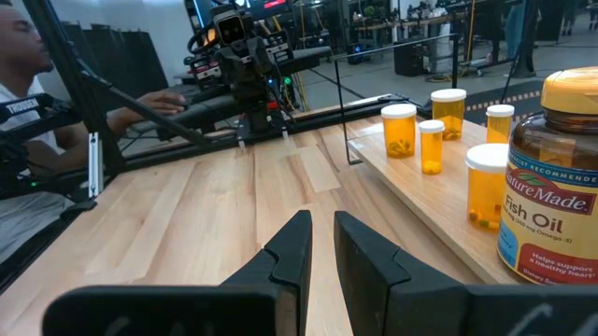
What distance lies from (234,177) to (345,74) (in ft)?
16.64

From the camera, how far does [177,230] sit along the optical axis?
44.1 centimetres

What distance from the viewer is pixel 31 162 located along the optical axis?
0.74m

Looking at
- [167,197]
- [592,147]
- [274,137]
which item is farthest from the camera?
[274,137]

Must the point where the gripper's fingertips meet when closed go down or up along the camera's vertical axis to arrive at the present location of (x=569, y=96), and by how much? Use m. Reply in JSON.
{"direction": "up", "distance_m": 0.058}

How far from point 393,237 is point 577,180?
19.4 centimetres

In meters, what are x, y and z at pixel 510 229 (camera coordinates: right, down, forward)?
(0.149, 0.041, 0.209)

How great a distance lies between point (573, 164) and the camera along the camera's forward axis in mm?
166

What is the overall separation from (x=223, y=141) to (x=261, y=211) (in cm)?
34.9

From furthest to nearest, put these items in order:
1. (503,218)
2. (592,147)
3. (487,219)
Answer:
(487,219) > (503,218) > (592,147)

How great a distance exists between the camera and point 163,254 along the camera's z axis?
15.43 inches

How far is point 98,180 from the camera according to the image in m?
0.64

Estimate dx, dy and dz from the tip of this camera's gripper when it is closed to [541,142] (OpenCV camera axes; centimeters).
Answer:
(13.5, -3.5, 6.9)

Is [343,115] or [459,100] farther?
[343,115]

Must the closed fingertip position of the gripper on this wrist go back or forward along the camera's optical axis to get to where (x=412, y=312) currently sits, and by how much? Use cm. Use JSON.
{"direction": "back", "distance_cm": 5.9}

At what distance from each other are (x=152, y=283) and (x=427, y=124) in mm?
369

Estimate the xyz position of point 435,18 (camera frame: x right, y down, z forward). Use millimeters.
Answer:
(1951, -2138, 4214)

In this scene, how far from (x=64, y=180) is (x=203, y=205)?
470mm

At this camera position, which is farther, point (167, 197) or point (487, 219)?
point (167, 197)

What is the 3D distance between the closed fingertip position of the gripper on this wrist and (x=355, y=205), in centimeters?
31.3

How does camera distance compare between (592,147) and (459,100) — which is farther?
(459,100)

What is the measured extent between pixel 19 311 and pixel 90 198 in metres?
0.30

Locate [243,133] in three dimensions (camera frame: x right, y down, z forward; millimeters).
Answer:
(-134, -92, 753)

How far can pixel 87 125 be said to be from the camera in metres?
0.67

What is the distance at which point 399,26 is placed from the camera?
463.5cm

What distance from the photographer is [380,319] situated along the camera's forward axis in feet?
0.21

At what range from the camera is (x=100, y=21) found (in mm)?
3940
